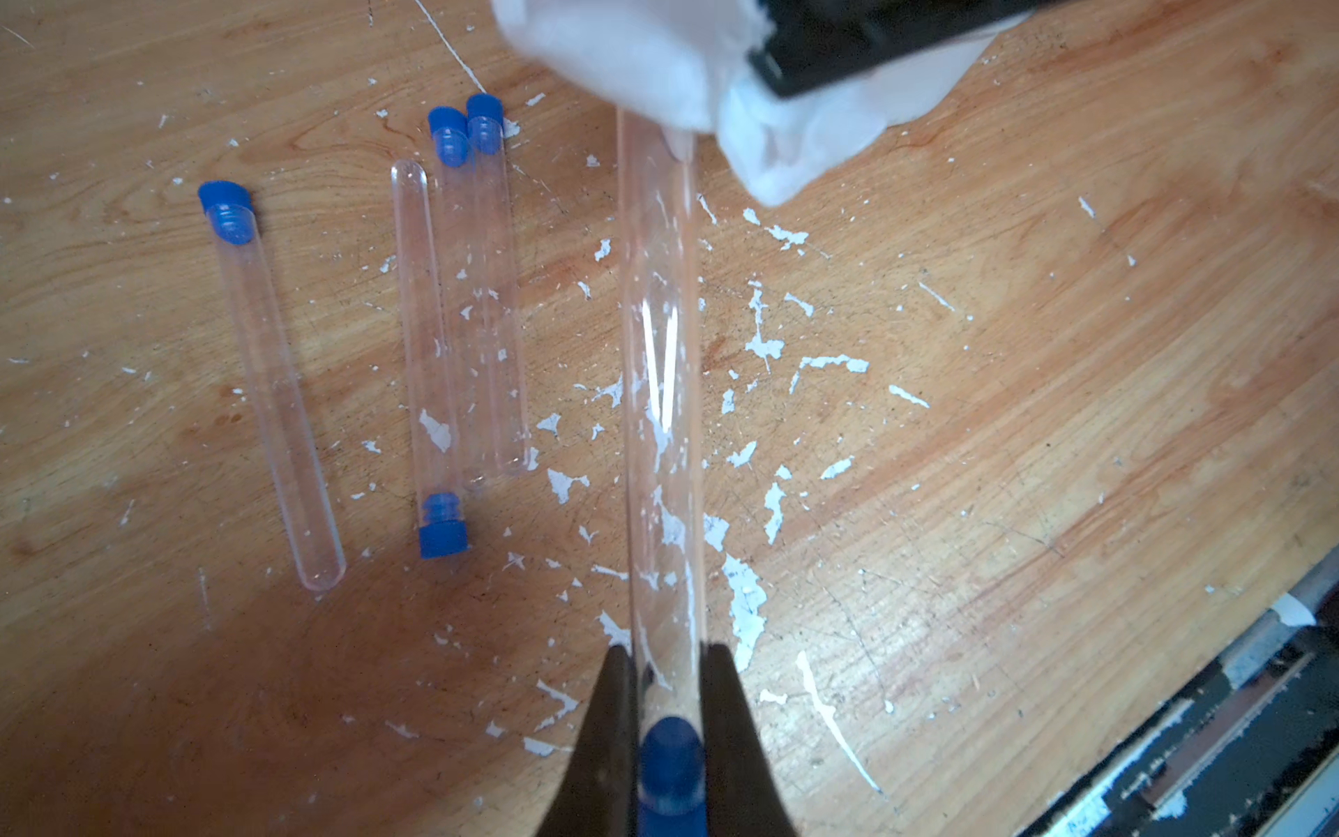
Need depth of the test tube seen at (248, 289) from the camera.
19.4 centimeters
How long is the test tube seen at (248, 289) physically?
16.2 centimeters
